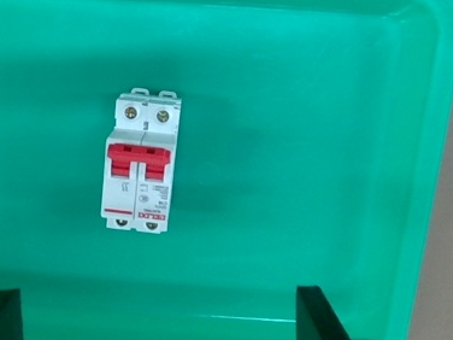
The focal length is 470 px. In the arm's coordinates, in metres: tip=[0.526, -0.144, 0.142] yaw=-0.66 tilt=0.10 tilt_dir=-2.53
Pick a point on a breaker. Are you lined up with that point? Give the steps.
Breaker: pixel (141, 164)
Where the gripper would land: (172, 205)
Error right in the picture ≈ -0.015 m
Error up in the picture ≈ 0.024 m
Picture right, in the arm's axes = (cos(yaw), sin(yaw)) = (cos(-0.66), sin(-0.66)) = (0.790, -0.613)
Picture up, in the arm's axes = (-sin(yaw), cos(yaw)) = (0.613, 0.790)
Move = error right · picture right + error up · picture up = -0.015 · (0.790, -0.613) + 0.024 · (0.613, 0.790) = (0.003, 0.028) m
New position = tip + move = (0.526, -0.144) + (0.003, 0.028) = (0.529, -0.116) m
Distance to move = √(0.003² + 0.028²) = 0.028 m
Lined up (within 0.02 m)? 0.028 ≥ 0.02, so no
